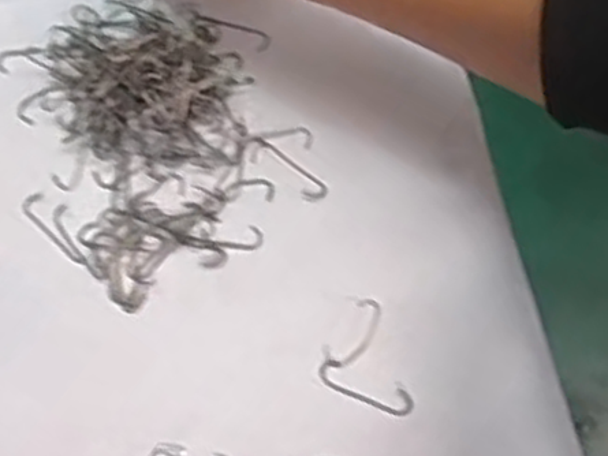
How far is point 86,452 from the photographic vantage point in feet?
1.326

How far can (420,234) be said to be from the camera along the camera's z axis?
0.420m

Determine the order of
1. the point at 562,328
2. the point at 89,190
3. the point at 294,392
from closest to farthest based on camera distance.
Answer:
the point at 294,392, the point at 89,190, the point at 562,328

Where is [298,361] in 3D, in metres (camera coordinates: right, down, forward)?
(-0.002, 0.057, 0.408)

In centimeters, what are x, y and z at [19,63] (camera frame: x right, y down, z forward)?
(-14.1, -8.2, 47.2)

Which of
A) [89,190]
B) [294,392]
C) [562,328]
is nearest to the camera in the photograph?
[294,392]

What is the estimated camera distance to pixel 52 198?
0.445 m

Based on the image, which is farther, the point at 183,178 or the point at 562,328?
the point at 562,328

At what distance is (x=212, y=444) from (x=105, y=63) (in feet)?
0.589

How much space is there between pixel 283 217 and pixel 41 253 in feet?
0.365

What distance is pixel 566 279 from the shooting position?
45.61 inches

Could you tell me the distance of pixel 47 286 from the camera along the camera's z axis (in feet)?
1.417

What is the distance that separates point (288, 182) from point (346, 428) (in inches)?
4.51

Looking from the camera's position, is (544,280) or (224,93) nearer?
(224,93)

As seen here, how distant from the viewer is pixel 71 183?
0.446 m

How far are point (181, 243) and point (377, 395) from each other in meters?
0.112

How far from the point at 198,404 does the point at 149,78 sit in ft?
0.497

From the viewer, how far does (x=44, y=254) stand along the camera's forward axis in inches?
17.21

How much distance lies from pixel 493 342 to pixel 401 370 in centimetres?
4.1

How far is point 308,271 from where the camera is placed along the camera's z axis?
0.422 metres

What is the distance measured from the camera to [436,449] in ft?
1.271

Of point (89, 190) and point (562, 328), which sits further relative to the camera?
point (562, 328)

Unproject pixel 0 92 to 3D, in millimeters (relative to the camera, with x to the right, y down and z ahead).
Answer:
(-149, -67, 469)
